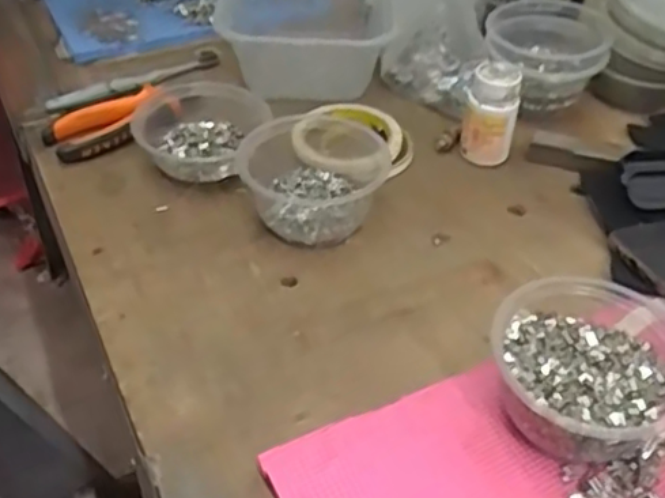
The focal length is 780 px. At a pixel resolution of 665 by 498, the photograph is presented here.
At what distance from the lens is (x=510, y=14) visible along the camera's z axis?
744 mm

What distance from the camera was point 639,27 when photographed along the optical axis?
692 mm

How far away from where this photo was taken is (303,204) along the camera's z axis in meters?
0.604

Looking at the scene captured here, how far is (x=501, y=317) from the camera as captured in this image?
18.31 inches

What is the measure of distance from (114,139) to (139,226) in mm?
108

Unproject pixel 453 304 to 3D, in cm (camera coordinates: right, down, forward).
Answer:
(8.7, 4.0, 56.0)

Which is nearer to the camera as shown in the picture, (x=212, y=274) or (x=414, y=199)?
(x=212, y=274)

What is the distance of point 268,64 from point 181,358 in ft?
0.999

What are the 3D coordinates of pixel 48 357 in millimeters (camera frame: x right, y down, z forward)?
(-520, 198, 1432)

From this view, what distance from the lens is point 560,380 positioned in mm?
439

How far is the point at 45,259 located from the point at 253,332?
3.570ft

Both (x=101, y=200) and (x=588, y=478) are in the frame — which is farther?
(x=101, y=200)

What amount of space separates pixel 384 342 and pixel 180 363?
5.44 inches

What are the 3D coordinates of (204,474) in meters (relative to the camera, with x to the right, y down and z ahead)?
(-0.075, 0.132, 0.458)

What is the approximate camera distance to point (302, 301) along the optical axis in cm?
56.5

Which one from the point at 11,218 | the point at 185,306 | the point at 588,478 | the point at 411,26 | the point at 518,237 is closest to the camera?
the point at 588,478

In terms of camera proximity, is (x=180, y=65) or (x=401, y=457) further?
(x=180, y=65)

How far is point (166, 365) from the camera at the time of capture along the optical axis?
52.0cm

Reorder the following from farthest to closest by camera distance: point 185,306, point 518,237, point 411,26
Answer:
point 411,26, point 518,237, point 185,306

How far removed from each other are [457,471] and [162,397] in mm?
192

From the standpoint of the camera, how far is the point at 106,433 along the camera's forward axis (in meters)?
1.488

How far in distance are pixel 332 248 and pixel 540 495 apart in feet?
0.800

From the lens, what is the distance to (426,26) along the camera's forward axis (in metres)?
0.762
